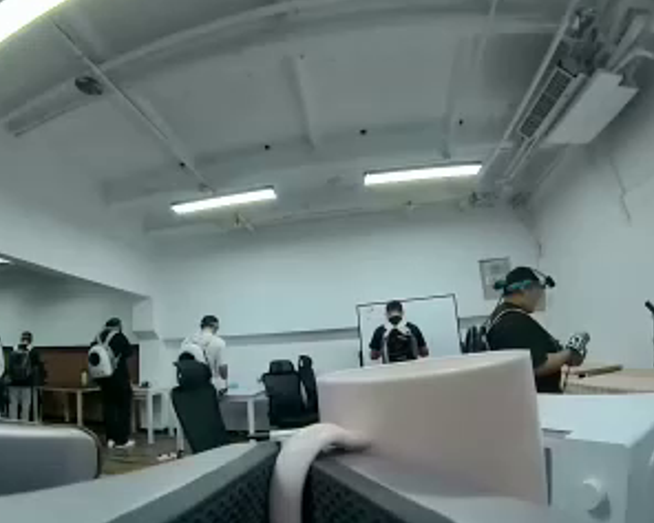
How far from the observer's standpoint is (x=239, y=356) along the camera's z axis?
4469 mm

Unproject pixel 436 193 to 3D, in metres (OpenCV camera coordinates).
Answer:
(1.429, -0.902, 4.293)

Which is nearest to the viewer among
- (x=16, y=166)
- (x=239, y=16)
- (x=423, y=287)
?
(x=239, y=16)

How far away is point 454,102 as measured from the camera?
3036mm

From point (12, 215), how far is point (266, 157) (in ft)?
9.10

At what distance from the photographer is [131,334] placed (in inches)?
179.62

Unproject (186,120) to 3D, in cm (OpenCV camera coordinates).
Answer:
(-137.6, -144.1, 306.8)

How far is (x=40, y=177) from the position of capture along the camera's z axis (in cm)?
287.2

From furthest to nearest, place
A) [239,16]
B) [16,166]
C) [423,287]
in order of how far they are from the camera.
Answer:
[423,287] > [16,166] > [239,16]

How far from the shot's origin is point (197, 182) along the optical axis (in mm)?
3821

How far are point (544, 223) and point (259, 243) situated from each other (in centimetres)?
391.3

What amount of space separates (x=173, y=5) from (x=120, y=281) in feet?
11.43

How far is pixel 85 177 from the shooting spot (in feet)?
11.67

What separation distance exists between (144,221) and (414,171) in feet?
12.88

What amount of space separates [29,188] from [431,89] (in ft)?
13.71

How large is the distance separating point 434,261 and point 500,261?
914mm

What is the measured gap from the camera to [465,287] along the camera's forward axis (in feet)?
14.12

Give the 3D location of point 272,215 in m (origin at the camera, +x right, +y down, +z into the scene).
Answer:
(-0.725, -0.633, 4.456)

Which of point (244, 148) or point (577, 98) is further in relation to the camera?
point (244, 148)

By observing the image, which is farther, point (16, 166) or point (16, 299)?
point (16, 299)

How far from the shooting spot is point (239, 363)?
4445mm

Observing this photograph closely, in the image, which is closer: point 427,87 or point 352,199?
point 427,87

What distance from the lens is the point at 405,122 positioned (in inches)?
135.99
